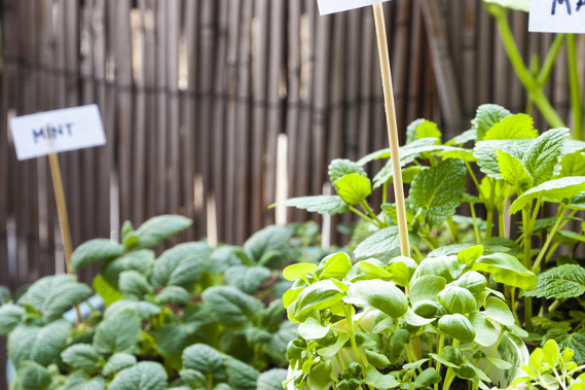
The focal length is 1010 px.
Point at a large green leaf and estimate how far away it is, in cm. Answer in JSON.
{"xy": [319, 204], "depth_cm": 45.4}
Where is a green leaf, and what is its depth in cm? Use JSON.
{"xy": [552, 190], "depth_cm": 40.3}
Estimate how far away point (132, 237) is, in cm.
59.2
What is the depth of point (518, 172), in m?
0.412
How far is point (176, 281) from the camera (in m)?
0.544
